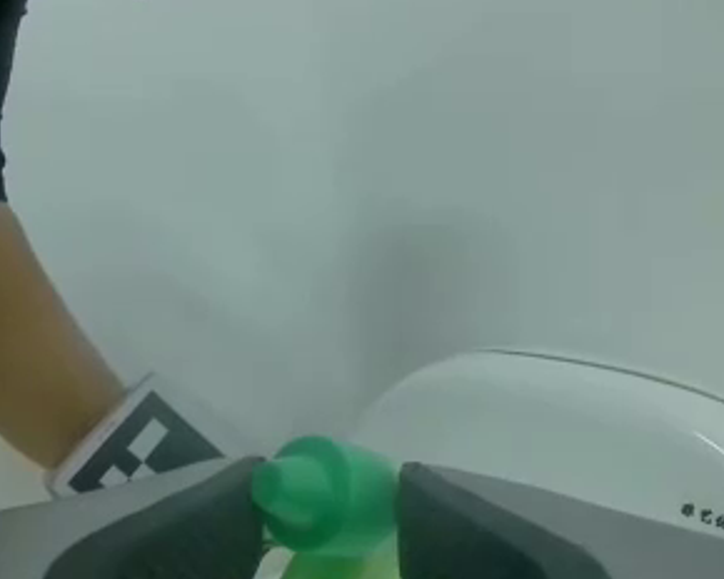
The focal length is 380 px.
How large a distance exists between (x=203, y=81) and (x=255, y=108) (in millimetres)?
135

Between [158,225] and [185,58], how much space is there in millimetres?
372

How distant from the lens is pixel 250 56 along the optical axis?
76.0 centimetres

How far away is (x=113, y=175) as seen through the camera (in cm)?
62.7

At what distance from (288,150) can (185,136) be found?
22.4 cm

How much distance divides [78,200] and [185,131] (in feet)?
0.865

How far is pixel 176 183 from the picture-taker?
0.707 metres

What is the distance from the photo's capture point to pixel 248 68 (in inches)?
30.04

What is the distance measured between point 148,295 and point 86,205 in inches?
8.52

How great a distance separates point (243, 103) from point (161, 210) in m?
0.310

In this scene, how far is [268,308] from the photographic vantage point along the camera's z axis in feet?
2.783

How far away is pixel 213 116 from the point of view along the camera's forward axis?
0.736 meters

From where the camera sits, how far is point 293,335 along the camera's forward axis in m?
0.864

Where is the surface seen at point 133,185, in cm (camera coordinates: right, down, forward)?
(-45.2, -20.4, 65.5)

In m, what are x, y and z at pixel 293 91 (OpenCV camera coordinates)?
(-0.156, -0.461, 0.798)

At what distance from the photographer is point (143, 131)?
2.131 ft

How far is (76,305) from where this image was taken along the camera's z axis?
0.604 meters

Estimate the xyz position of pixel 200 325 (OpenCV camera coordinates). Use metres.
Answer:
(-0.348, 0.081, 0.773)
